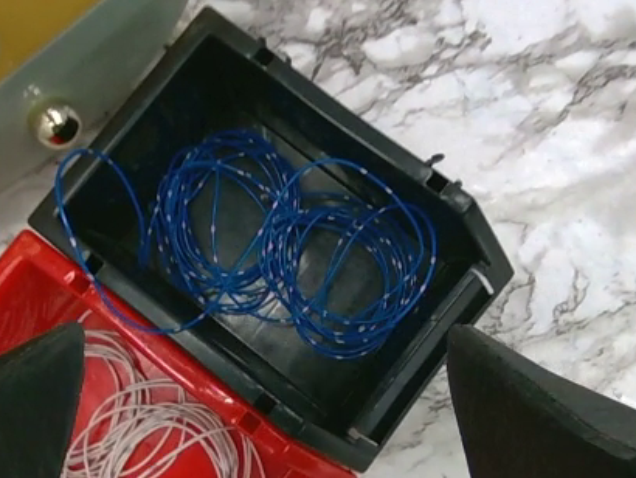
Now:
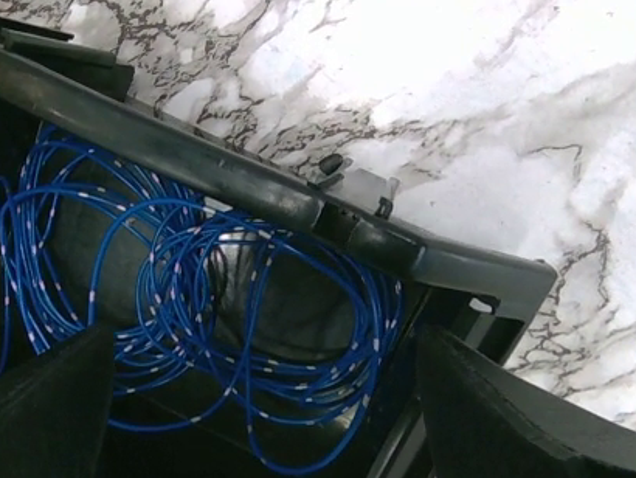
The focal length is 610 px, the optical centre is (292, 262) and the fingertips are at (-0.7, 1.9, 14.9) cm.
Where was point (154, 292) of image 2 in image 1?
[269, 241]
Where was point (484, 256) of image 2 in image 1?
[493, 237]
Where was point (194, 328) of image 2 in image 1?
[287, 272]
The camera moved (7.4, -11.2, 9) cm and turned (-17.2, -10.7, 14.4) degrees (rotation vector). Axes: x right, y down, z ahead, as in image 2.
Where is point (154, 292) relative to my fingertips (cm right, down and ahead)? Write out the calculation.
Same point in image 1: (269, 241)
Lens distortion: small
Corrected for the turn = (269, 241) rotated by (17.2, 10.7, -14.4) degrees = (356, 42)
Disparity in y = 42 - 292 = -250 px
Pixels from centre = 42 - 262 = -220 px
Depth = (focal length × move down - pixels from centre × move ahead) / disparity = (610 × (-11.2) - (-220) × 9) / (-250) = (-6832 - (-1980)) / (-250) = -4852 / (-250) = 19.4 cm
Right of the camera = (x - centre x) × depth / focal length = (154 - 292) × 19.4 / 610 = -4.4 cm
Down from the camera = (y - centre y) × depth / focal length = (292 - 262) × 19.4 / 610 = 1.0 cm
From the fingertips = (right, down, depth) - fingertips = (-4.4, 1.0, 19.4) - (-0.7, 1.9, 14.9) = (-3.7, -0.9, 4.5) cm
Between the fingers? no
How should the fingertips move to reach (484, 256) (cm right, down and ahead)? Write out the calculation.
Same point in image 1: (493, 237)
Lens distortion: small
Corrected for the turn = (493, 237) rotated by (17.2, 10.7, -14.4) degrees = (610, -40)
Disparity in y = -40 - 256 = -296 px
Pixels from centre = -40 - 262 = -302 px
Depth = (focal length × move down - pixels from centre × move ahead) / disparity = (610 × (-11.2) - (-302) × 9) / (-296) = (-6832 - (-2718)) / (-296) = -4114 / (-296) = 13.9 cm
Right of the camera = (x - centre x) × depth / focal length = (484 - 292) × 13.9 / 610 = 4.4 cm
Down from the camera = (y - centre y) × depth / focal length = (256 - 262) × 13.9 / 610 = -0.1 cm
From the fingertips = (right, down, depth) - fingertips = (4.4, -0.1, 13.9) - (-0.7, 1.9, 14.9) = (5.1, -2.0, -1.0) cm
Between the fingers? no
